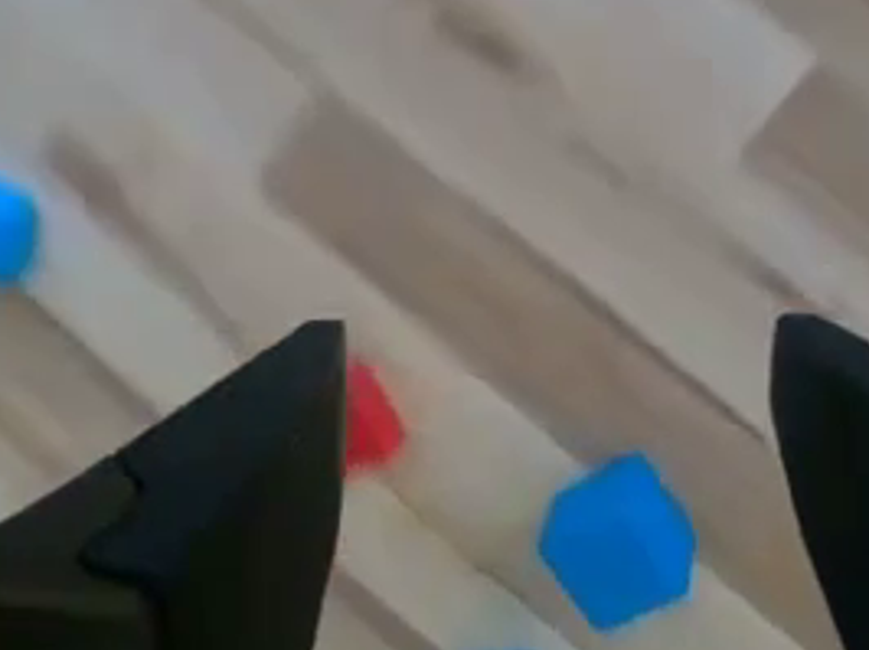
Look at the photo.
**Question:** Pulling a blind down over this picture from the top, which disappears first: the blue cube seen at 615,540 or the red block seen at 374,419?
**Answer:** the red block

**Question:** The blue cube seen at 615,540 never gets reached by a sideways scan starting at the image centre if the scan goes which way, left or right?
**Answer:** left

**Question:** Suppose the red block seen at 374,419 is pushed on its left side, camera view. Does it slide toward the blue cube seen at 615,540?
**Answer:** yes

